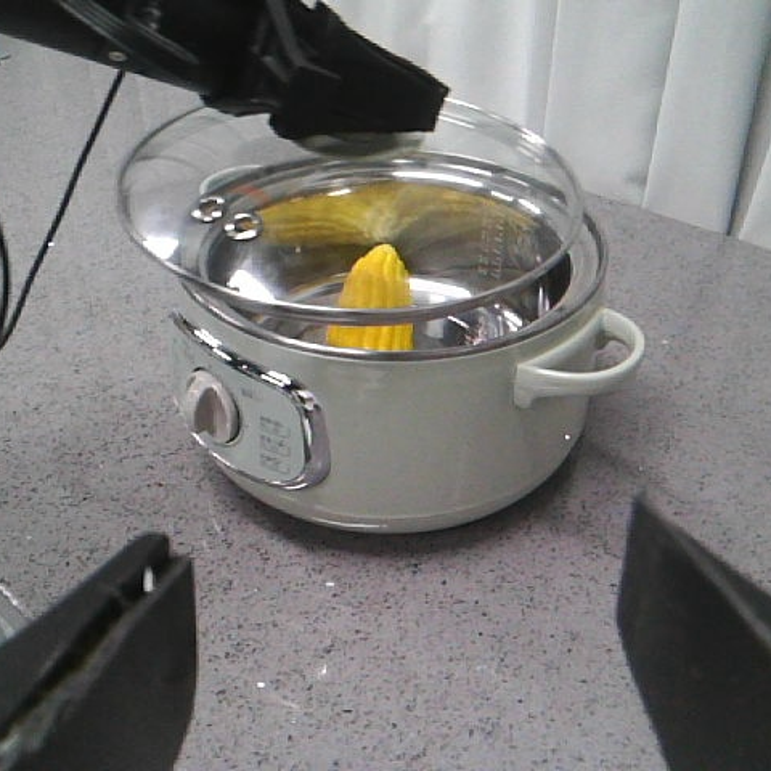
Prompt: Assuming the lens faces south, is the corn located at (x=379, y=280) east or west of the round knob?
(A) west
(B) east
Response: A

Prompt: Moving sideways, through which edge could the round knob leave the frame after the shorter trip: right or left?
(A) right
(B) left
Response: B

